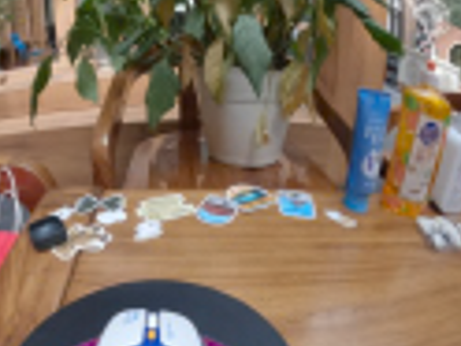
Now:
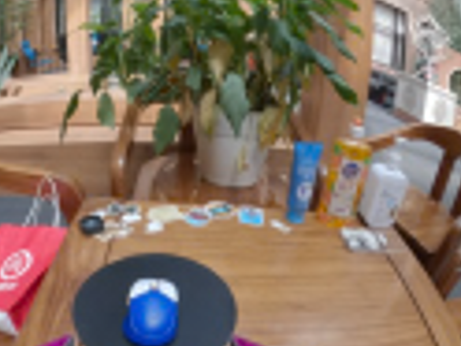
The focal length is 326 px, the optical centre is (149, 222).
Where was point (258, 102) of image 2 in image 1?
[276, 58]
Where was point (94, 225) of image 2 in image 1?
[51, 232]
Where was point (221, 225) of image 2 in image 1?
[254, 220]
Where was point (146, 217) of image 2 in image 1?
[136, 215]
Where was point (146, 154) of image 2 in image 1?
[140, 135]
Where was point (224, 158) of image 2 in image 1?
[238, 129]
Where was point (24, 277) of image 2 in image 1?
out of view
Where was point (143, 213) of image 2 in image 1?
[130, 209]
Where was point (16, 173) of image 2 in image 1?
out of view
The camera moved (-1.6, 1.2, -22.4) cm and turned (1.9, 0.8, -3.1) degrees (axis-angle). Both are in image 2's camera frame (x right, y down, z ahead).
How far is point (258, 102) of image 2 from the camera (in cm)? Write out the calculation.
In image 1: (276, 58)
Lens distortion: too large to triangulate
Depth ≈ 94.3 cm
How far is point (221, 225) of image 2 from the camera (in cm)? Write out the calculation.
In image 1: (254, 220)
Lens distortion: too large to triangulate
Depth ≈ 58.2 cm
